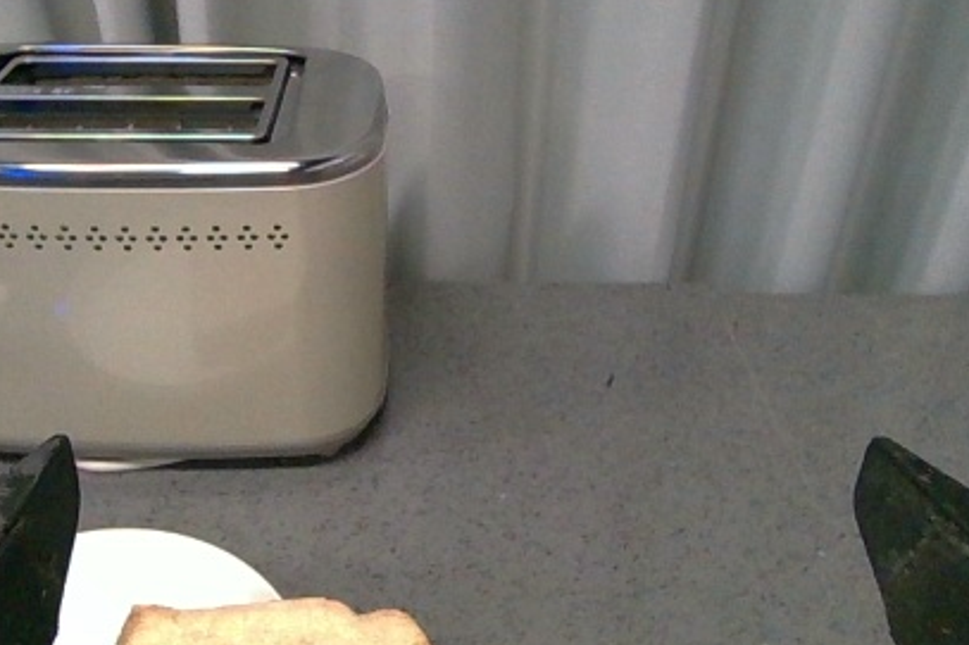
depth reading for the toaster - 41.8 centimetres
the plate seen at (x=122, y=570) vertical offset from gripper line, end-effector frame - down by 27.4 centimetres
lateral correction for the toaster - left
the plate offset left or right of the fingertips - left by 12.2 centimetres
